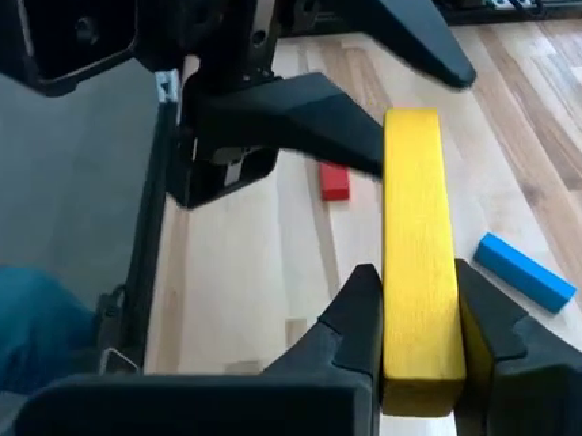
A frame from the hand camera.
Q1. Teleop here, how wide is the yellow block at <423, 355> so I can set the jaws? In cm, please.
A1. 1.4 centimeters, roughly.

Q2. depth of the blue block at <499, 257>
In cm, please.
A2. 33.5 centimeters, roughly.

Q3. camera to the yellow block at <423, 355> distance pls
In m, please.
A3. That's 0.076 meters.

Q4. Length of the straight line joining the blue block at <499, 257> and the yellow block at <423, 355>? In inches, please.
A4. The distance is about 10.9 inches.

